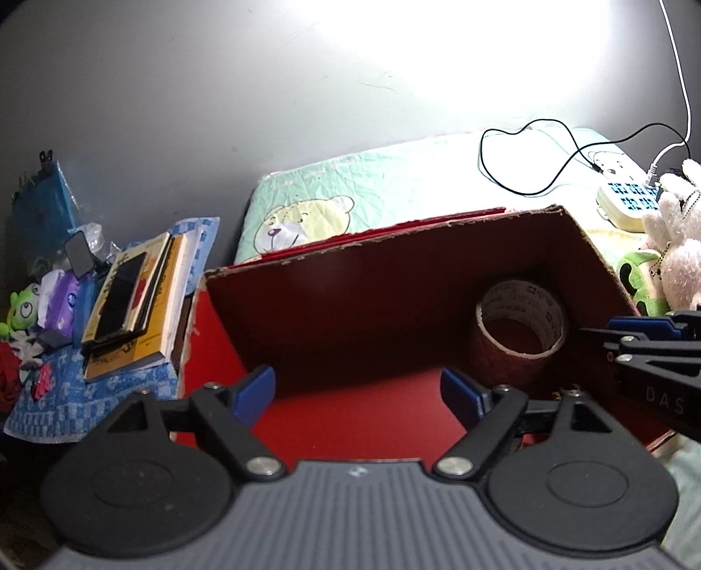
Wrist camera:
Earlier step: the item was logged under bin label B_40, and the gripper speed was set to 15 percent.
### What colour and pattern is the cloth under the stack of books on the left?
The books are on a blue and white patterned cloth.

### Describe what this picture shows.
A dark gripper is held over an open red box with a roll of tape inside, with a pale green bear-print cover behind it and books and other items to the left.

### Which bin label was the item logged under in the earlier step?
The item was logged under bin label B_40.

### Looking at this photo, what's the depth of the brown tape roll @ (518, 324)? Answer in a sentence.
Its depth is about 29.1 centimeters.

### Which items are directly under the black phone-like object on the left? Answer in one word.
Books

